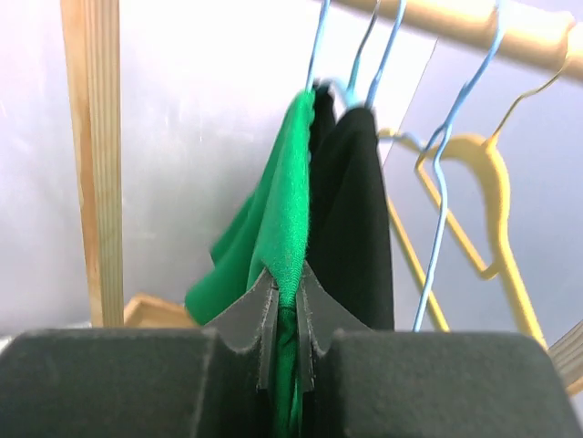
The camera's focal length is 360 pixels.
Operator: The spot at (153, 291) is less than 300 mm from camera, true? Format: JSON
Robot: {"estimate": false}
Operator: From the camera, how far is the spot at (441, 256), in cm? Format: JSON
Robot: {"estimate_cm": 65.1}
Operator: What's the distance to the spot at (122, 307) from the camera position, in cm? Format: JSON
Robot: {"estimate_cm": 48.1}
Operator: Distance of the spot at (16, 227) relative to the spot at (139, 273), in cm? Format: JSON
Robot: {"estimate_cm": 20.1}
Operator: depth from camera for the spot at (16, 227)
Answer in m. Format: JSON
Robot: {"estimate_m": 0.489}
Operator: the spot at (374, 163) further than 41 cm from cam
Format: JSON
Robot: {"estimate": false}
